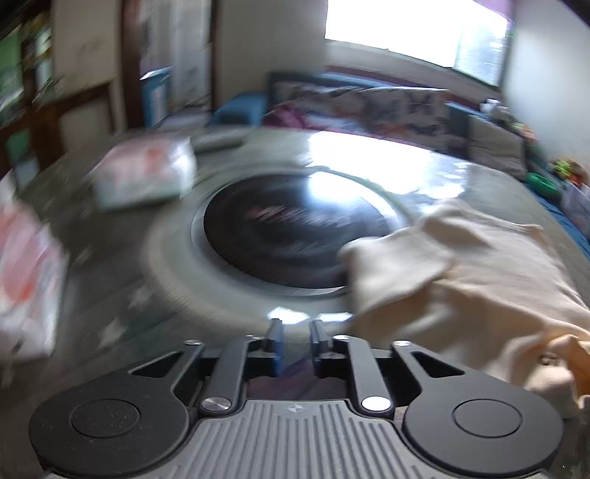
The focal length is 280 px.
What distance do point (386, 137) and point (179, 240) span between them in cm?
169.8

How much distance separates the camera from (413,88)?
145.5 cm

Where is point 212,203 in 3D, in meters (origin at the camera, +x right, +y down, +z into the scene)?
(-0.101, -0.069, 0.315)

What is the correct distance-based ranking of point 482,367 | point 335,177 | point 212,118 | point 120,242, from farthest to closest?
point 212,118
point 335,177
point 120,242
point 482,367

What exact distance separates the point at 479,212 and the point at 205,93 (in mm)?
3958

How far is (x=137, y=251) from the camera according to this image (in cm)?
24.2

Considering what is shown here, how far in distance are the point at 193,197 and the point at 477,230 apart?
37.0 cm

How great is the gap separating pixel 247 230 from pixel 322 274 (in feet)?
0.305

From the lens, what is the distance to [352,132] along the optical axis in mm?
1468

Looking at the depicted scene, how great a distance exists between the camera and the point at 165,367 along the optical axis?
0.277 feet

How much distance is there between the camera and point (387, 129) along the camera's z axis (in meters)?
1.582

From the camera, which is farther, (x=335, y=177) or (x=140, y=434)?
(x=335, y=177)

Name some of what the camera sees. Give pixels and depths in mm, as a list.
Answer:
- round black plate (280, 228): 288 mm
- grey table (111, 295): 199 mm

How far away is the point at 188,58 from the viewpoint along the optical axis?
9.464 ft

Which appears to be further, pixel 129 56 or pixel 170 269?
pixel 129 56

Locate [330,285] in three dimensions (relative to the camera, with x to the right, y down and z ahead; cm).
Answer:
(3.0, 2.1, 23.4)

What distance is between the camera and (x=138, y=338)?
0.573ft

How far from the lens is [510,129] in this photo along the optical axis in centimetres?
157.3
